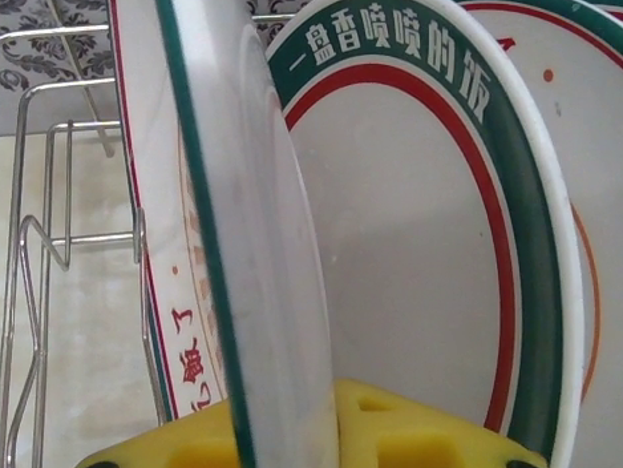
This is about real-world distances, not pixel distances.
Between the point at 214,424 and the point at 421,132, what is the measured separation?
8.7 centimetres

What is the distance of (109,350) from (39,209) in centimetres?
8.3

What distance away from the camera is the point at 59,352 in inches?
9.35

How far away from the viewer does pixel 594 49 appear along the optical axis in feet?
0.40

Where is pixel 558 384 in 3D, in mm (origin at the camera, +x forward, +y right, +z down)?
(85, 39, 24)

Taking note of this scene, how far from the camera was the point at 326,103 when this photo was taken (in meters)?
0.17

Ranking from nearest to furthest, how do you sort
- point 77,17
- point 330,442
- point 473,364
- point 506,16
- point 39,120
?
point 330,442 < point 473,364 < point 506,16 < point 77,17 < point 39,120

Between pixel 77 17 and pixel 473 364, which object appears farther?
pixel 77 17

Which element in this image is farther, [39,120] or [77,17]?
[39,120]

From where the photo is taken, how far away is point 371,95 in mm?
148

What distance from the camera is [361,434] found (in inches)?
2.85

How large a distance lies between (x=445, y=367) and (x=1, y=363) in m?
0.20

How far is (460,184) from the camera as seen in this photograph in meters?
0.12

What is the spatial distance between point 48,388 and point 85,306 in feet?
0.13

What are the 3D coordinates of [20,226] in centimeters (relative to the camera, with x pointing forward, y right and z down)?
(25.0, -14.2, -0.3)

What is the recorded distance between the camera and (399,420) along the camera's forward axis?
7.6 centimetres

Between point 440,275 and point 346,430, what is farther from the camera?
point 440,275

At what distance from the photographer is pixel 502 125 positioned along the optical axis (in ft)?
0.32

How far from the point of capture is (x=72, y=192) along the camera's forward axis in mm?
267

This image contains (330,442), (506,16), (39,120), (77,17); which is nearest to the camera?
(330,442)

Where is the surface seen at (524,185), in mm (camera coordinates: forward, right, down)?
(94, 38, -9)

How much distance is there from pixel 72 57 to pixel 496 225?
0.20 m
